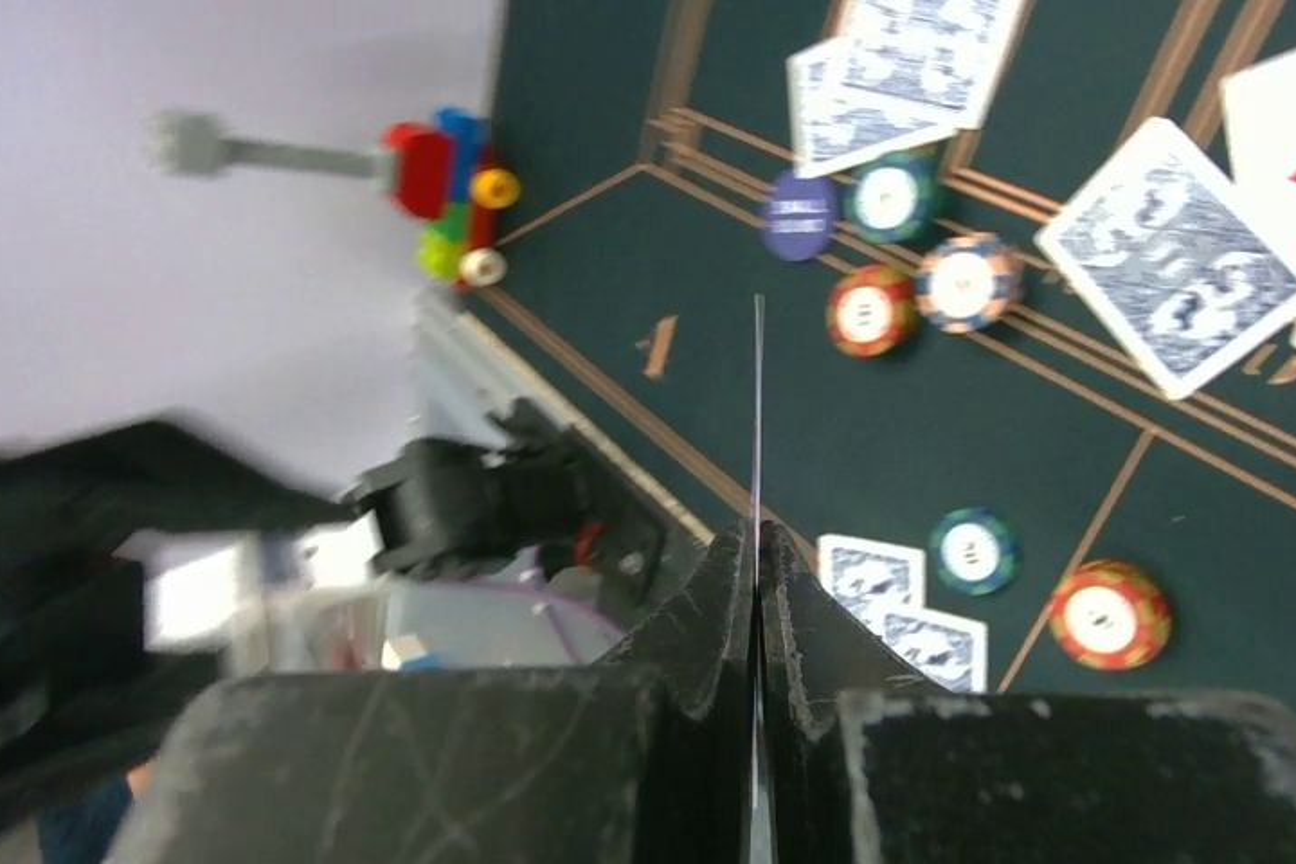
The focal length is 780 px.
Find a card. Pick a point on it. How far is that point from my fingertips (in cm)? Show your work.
Where the fingertips would meet: at (754, 581), depth ≈ 14.8 cm
Card: at (1156, 247), depth ≈ 29.6 cm
Ahead = object depth − fingertip depth = 29.6 − 14.8 = 14.8 cm
Right of the fingertips ≈ 15.1 cm
Down from the fingertips ≈ -10.0 cm
Straight-line distance = √(ahead² + right² + down²) = √(14.8² + 15.1² + (-10.0)²) = 23.4 cm
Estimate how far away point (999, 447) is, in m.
0.35
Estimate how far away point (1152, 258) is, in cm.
29.7
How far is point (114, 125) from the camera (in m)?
0.52
